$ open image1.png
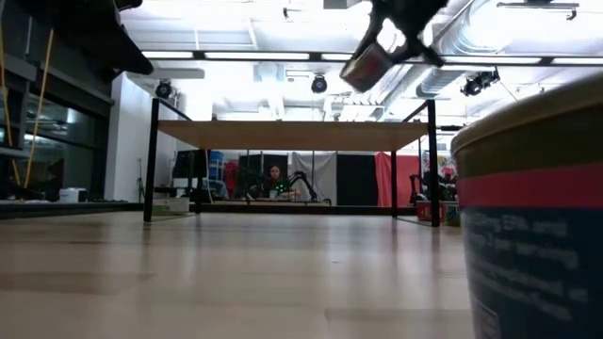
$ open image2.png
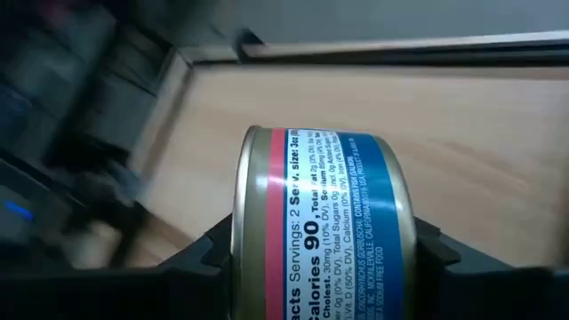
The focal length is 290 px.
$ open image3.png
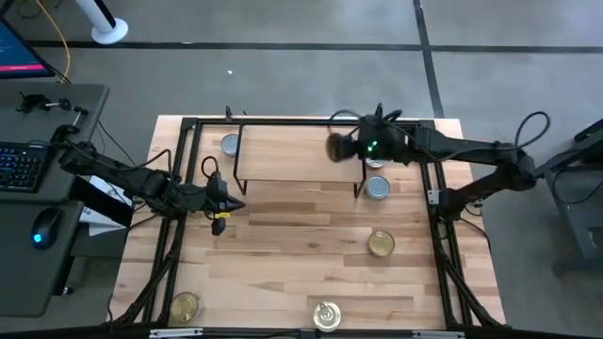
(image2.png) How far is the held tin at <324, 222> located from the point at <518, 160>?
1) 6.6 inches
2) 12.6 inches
1)
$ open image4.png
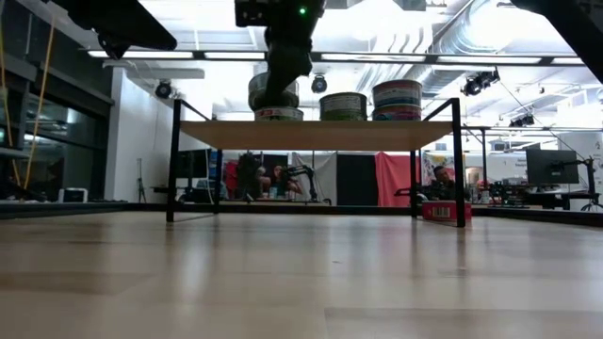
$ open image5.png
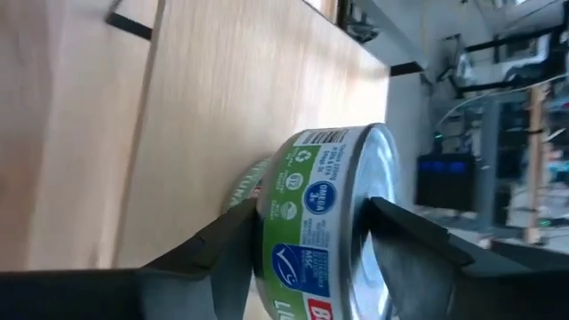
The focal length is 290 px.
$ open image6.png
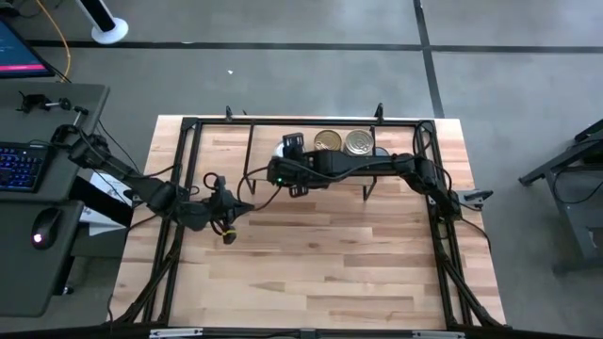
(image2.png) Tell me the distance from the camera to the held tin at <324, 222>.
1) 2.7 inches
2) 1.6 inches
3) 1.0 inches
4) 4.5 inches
1)
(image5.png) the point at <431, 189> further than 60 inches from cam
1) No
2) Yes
2)
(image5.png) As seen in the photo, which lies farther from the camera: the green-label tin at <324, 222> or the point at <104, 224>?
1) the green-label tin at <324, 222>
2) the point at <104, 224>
2)
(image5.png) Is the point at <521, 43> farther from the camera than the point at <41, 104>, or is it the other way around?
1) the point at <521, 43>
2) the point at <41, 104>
1)
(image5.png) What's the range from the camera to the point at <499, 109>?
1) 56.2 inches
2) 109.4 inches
2)
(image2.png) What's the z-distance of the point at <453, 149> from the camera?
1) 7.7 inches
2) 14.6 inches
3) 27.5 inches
1)
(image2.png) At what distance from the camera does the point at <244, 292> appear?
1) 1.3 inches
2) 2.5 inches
2)
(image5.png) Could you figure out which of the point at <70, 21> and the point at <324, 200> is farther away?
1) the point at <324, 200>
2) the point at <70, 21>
2)
